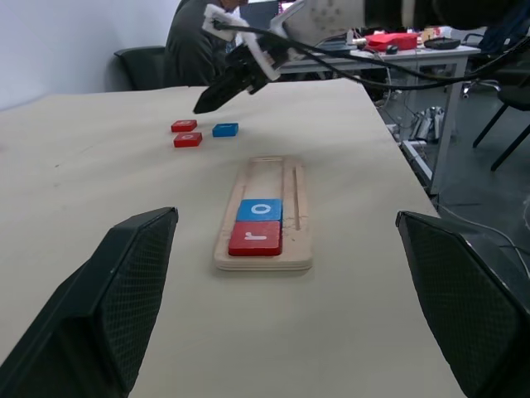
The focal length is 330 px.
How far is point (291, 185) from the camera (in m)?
0.28
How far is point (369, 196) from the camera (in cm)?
27.5
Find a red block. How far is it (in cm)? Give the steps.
Pixel: (252, 240)
Edge pixels: (230, 238), (281, 238)
Apparent size = 281 - 230 = 51 px
Physical size ≈ 3.2 cm
Depth = focal length × physical size / apparent size = 330 × 3.2 / 51 = 20.7 cm
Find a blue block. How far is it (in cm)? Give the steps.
Pixel: (252, 209)
Edge pixels: (238, 210), (281, 210)
Apparent size = 281 - 238 = 43 px
Physical size ≈ 3.2 cm
Depth = focal length × physical size / apparent size = 330 × 3.2 / 43 = 24.6 cm
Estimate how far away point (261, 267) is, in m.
0.20
